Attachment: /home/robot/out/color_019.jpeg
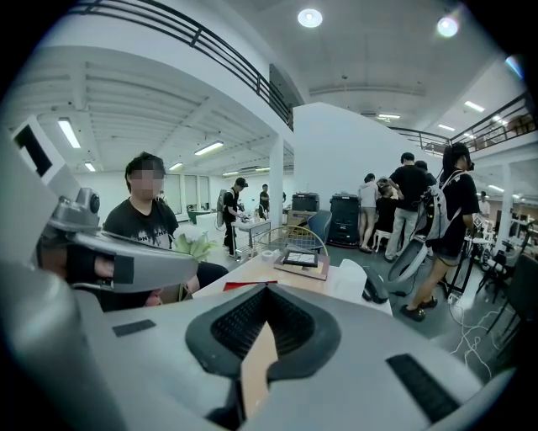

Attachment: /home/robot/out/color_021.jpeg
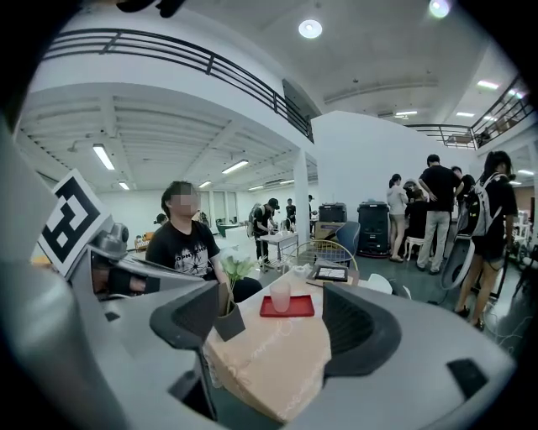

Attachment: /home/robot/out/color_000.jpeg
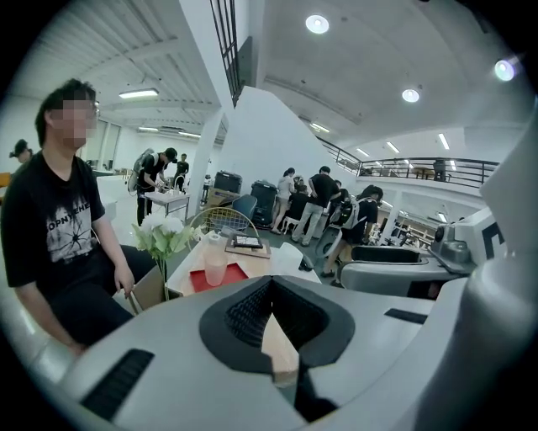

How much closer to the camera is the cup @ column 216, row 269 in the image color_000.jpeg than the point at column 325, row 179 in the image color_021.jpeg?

2.60 m

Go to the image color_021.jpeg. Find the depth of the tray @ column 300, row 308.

0.41 m

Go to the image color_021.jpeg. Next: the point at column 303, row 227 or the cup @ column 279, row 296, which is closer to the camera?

the cup @ column 279, row 296

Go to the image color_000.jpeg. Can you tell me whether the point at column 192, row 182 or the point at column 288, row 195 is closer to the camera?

the point at column 192, row 182

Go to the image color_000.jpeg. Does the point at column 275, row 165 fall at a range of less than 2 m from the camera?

no

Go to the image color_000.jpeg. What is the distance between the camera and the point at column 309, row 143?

3.16 m

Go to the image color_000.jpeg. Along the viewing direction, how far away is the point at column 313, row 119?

4.25 m

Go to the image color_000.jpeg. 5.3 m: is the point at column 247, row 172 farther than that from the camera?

no

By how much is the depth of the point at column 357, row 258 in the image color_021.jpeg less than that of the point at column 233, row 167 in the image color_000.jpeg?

0.86 m

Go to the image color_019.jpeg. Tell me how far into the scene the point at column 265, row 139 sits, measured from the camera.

2.96 m

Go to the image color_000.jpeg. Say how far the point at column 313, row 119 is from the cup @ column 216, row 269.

5.87 m

